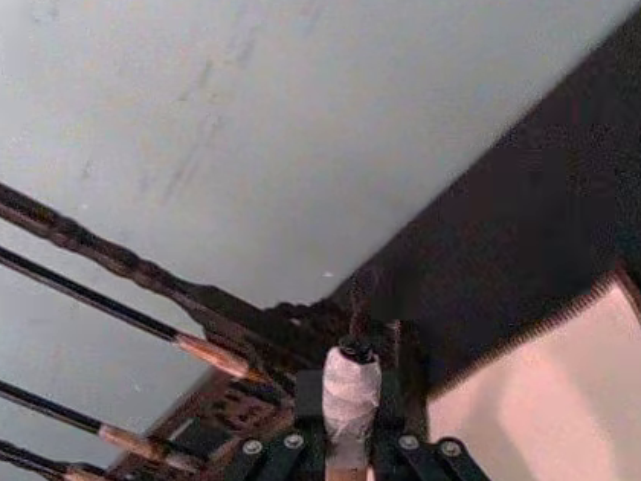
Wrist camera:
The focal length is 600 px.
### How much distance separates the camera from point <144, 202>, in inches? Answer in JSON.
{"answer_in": 18.3}

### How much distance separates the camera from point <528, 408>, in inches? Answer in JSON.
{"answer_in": 10.3}

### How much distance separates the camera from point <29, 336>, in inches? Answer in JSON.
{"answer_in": 24.4}

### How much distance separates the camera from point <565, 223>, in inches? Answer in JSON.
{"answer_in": 11.7}

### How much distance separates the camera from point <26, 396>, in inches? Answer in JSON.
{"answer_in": 13.7}

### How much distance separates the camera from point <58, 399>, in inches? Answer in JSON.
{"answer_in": 27.8}

